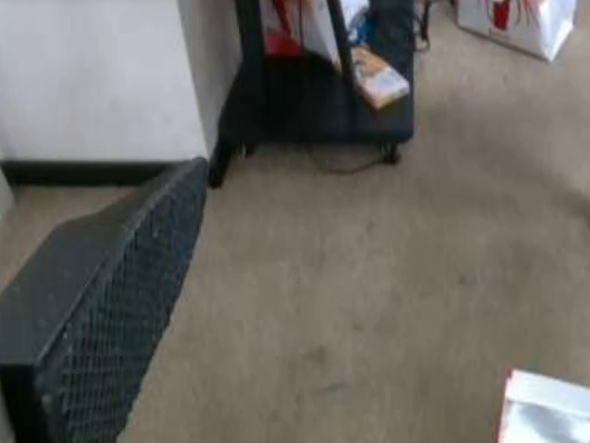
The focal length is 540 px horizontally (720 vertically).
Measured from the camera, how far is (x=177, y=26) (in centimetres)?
101.3

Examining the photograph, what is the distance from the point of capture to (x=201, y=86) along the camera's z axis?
43.54 inches

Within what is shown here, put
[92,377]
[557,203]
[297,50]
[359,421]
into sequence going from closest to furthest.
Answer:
[92,377], [359,421], [557,203], [297,50]

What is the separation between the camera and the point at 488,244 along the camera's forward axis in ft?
3.27

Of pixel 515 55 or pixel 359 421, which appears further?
pixel 515 55

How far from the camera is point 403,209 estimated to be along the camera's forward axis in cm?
108.2

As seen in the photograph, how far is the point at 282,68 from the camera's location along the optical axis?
4.244 ft

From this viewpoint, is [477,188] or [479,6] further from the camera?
[479,6]

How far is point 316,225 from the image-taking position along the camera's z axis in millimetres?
1085

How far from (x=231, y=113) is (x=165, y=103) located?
0.16 m

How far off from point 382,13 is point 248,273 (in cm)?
67.8

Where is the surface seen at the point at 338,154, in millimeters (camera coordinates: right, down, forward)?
(100, -111, 1206)

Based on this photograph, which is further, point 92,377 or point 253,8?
point 253,8

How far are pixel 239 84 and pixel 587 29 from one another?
1.00 meters

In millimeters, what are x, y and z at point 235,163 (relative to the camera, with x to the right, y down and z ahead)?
(-125, -96, 1230)

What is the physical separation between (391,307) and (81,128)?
0.69 metres

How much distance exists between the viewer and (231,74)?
127.1 centimetres

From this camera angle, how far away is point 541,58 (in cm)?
136.3

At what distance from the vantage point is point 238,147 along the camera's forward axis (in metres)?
1.26

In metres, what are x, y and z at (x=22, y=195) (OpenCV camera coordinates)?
(-0.565, -0.046, 1.246)

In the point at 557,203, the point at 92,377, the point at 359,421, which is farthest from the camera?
the point at 557,203

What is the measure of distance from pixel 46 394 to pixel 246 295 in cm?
92.7

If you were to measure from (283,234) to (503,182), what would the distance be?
1.526ft
